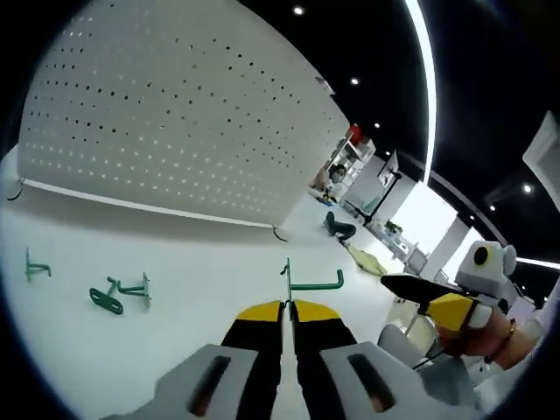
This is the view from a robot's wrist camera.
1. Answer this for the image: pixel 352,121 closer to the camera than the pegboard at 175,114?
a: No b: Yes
a: No
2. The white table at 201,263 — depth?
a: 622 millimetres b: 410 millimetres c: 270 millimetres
c: 270 millimetres
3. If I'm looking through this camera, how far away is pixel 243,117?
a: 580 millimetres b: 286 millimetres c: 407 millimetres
b: 286 millimetres
